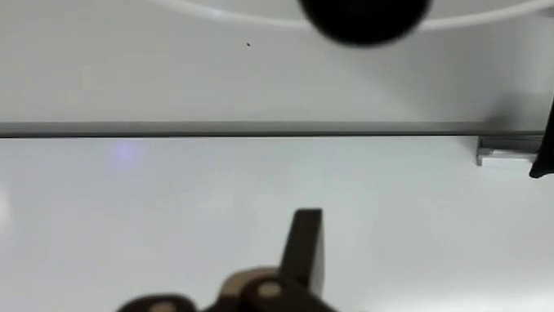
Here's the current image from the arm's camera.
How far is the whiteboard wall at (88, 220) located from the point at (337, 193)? 47.3 centimeters
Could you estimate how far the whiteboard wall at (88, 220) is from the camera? 120.2 centimeters
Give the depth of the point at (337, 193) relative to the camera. 119.0 centimeters
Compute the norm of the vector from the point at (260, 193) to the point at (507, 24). 59.7 centimeters
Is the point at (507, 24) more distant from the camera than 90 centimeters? yep
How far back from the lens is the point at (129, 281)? 120.7 centimeters
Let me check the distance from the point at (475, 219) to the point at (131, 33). 75.6 centimeters
